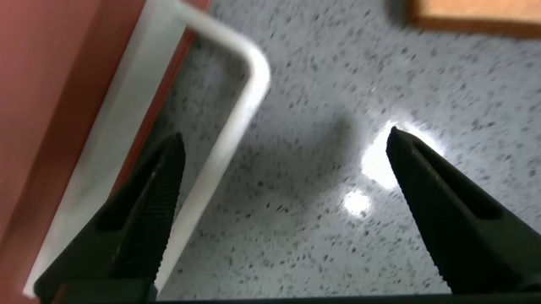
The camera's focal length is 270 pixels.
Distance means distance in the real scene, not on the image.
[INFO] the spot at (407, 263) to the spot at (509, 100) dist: 0.111 m
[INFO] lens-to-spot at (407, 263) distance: 0.168 m
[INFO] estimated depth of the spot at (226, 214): 0.172 m
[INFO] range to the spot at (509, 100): 0.151 m
